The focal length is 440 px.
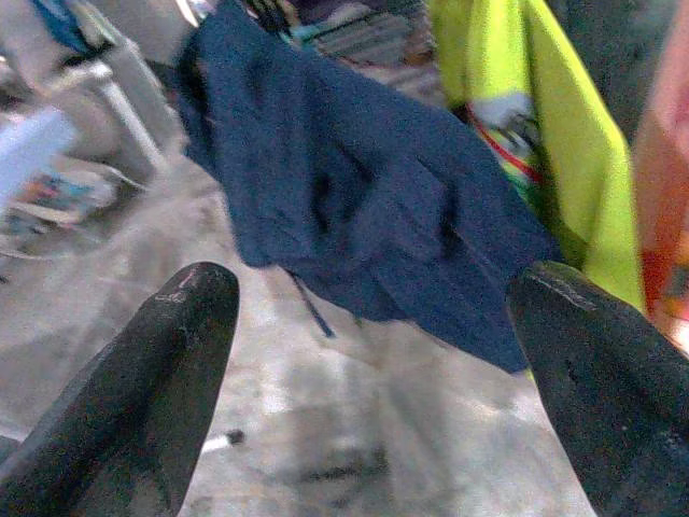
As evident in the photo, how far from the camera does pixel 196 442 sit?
0.254 feet

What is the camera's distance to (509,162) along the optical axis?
1.175ft

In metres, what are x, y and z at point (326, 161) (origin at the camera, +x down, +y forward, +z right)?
(-0.076, 0.347, -0.017)

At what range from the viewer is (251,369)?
1.03 m

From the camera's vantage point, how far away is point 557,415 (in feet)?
0.27

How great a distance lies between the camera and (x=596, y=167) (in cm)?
28.7

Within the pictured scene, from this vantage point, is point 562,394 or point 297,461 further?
point 297,461

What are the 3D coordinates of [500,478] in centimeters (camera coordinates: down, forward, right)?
(37.2, 73.5, 25.6)

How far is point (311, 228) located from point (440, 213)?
4.49 inches

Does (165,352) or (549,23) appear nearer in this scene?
(165,352)

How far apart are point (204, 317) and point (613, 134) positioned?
0.28 metres

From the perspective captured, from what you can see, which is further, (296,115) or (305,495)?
(305,495)

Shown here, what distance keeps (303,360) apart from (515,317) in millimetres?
940

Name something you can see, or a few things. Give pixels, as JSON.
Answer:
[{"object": "navy garment", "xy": [355, 206]}]

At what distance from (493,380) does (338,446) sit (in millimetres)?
327

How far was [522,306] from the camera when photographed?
0.312ft

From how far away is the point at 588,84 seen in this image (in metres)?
0.28

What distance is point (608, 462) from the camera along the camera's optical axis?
0.07 metres
